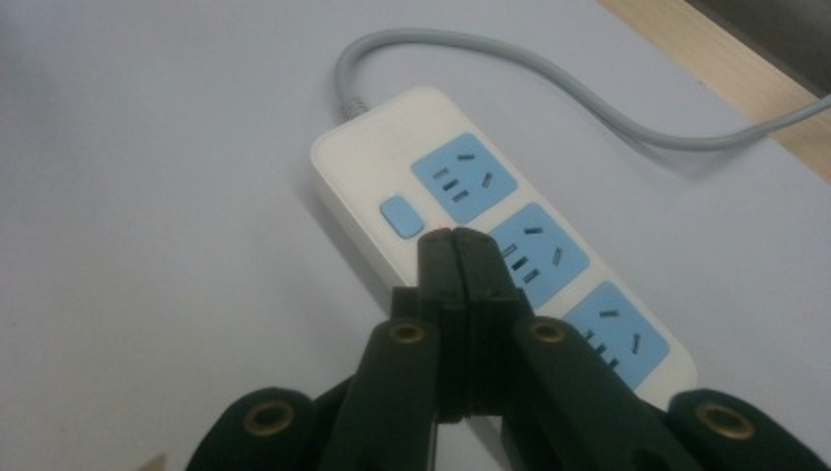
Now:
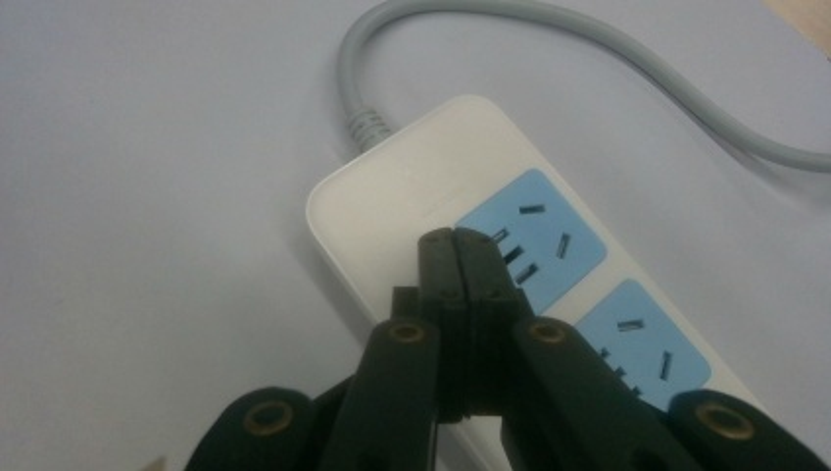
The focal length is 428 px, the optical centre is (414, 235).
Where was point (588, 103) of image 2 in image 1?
[520, 104]
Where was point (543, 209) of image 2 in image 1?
[474, 157]
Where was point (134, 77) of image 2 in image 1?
[188, 78]
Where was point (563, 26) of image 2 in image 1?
[502, 53]
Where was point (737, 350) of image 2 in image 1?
[629, 275]
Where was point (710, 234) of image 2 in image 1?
[610, 195]
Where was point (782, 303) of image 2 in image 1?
[664, 243]
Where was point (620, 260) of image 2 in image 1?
[527, 190]
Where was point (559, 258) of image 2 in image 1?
[484, 187]
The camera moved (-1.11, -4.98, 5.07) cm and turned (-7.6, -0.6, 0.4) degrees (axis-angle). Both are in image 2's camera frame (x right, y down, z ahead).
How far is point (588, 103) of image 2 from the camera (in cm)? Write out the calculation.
Same point in image 1: (520, 104)
Lens distortion: small
With the camera's turn undone = (520, 104) rotated by (7.6, 0.6, -0.4) degrees = (529, 38)
Shift in y = 38 - 103 = -65 px
Pixels from centre = 38 - 235 = -197 px
Depth = (focal length * move down - pixels from centre * move ahead) / shift = (428 * (-4.98) - (-197) * 5.07) / (-65) = (-2131.44 - (-998.79)) / (-65) = -1132.65 / (-65) = 17.4 cm
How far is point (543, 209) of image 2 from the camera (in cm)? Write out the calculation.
Same point in image 1: (474, 157)
Lens distortion: small
With the camera's turn undone = (474, 157) rotated by (7.6, 0.6, -0.4) degrees = (480, 96)
Shift in y = 96 - 209 = -113 px
Pixels from centre = 96 - 235 = -139 px
Depth = (focal length * move down - pixels from centre * move ahead) / shift = (428 * (-4.98) - (-139) * 5.07) / (-113) = (-2131.44 - (-704.73)) / (-113) = -1426.71 / (-113) = 12.6 cm
